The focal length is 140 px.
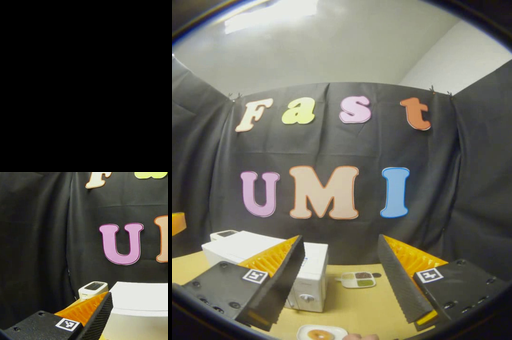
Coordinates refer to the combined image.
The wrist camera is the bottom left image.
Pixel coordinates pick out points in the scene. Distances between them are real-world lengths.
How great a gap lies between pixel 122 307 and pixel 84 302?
33.0 centimetres

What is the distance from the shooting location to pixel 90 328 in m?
0.090

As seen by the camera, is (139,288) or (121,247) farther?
(121,247)

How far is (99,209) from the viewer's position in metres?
0.860

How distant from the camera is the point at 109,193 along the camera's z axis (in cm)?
80.8

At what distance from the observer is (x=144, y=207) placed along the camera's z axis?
27.15 inches

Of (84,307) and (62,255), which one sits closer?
(84,307)

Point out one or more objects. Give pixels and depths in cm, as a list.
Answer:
- white microwave oven (148, 314): 34.7 cm

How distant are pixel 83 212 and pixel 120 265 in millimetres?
508

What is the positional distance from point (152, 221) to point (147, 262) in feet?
0.941

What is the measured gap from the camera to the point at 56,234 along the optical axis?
987 mm

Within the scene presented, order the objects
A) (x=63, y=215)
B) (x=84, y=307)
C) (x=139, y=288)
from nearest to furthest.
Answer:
(x=84, y=307)
(x=139, y=288)
(x=63, y=215)

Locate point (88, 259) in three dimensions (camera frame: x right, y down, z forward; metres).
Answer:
(0.031, 0.028, 0.973)

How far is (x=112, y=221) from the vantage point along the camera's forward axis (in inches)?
32.30

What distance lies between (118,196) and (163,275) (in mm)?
649

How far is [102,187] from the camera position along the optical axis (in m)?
0.831

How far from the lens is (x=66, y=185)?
0.972m

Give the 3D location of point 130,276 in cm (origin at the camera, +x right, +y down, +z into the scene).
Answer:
(29.3, 15.6, 81.4)
